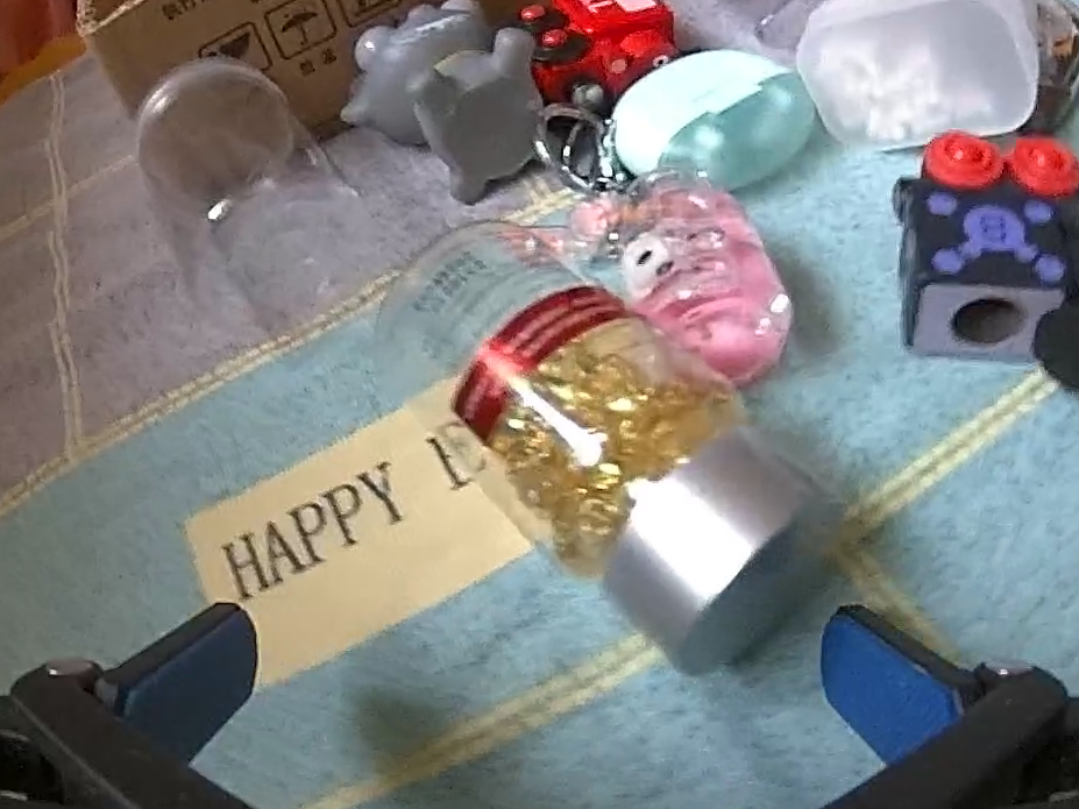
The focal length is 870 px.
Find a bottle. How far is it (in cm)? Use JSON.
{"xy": [624, 452], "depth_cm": 14.3}
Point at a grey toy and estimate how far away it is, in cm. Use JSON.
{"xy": [476, 100], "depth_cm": 22.7}
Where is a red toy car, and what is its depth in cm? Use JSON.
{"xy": [605, 32], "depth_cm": 24.7}
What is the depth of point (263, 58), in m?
0.256
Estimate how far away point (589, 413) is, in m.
0.148
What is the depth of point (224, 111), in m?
0.257
